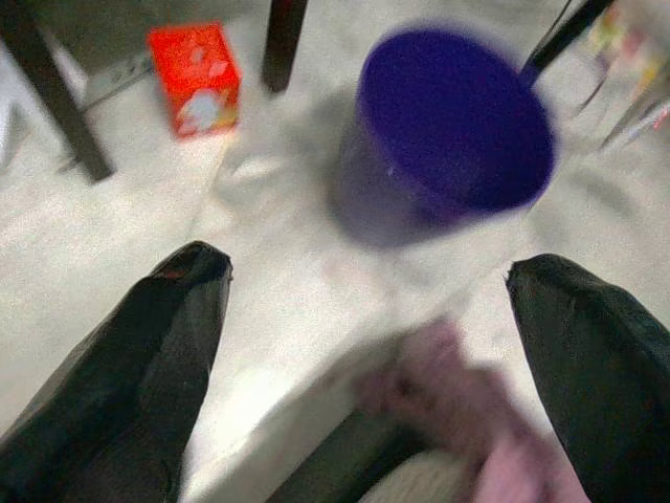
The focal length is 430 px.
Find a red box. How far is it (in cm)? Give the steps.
Position in the image: (194, 78)
Endpoints: (162, 88), (236, 66)
Apparent size = √((236 − 162)² + (88 − 66)²) = 77 px
Real size ≈ 11.9 cm
Depth = focal length × real size ÷ apparent size = 430 × 11.9 ÷ 77 = 66.5 cm
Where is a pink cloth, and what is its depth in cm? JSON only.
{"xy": [450, 420], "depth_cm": 38.8}
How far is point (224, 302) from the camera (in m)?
0.10
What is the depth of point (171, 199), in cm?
69.8
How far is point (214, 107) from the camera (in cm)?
69.6
